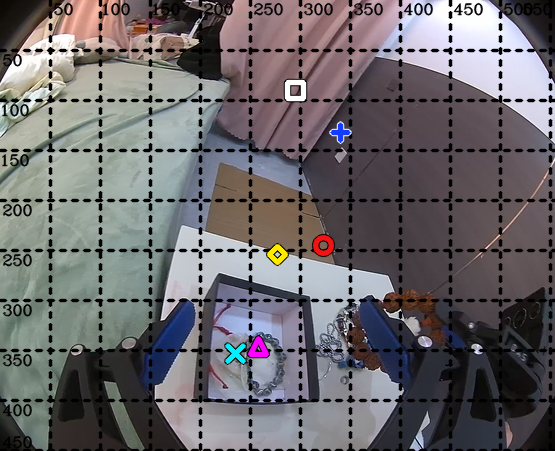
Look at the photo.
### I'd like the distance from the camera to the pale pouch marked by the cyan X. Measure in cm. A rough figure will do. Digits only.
18

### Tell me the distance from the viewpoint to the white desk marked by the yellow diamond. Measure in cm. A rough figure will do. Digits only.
33

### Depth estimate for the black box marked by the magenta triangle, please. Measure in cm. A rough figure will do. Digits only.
19

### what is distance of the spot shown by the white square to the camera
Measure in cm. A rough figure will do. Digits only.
119

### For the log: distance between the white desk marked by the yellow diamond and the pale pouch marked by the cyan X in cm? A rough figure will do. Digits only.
18

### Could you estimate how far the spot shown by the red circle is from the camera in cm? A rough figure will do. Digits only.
120

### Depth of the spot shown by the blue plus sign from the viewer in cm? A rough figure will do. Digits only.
134

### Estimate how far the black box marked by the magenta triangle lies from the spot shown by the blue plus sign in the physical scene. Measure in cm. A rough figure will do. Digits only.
150

